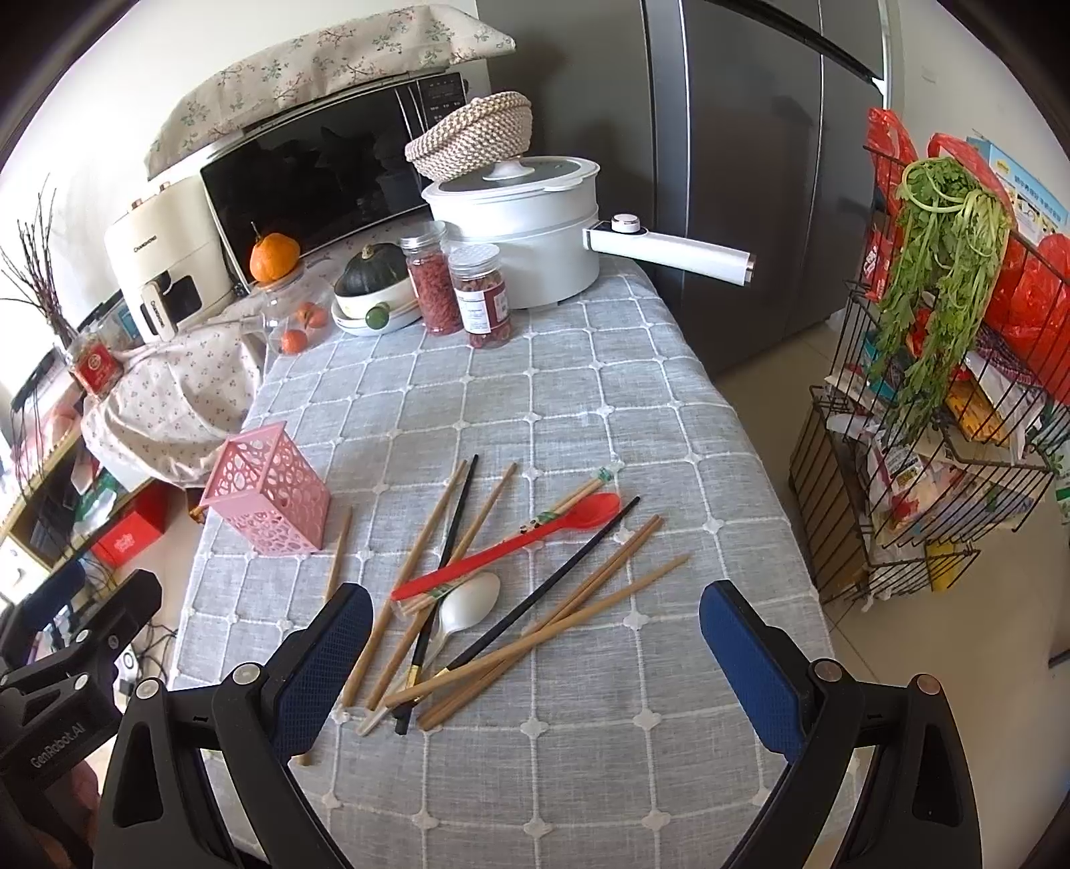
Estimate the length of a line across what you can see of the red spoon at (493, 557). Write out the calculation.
Actual size ≈ 17.2 cm
Edge pixels: (418, 594), (619, 497)
Apparent size = √((619 − 418)² + (594 − 497)²) = 223 px
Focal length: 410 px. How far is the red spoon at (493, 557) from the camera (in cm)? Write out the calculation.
Distance = focal length × actual size / apparent size = 410 × 17.2 / 223 = 31.6 cm
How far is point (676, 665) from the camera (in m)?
0.238
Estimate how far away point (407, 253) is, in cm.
42.3
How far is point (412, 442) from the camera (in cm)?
40.1
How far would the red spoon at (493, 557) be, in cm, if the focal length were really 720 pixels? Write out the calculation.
Distance = focal length × actual size / apparent size = 720 × 17.2 / 223 = 55.5 cm
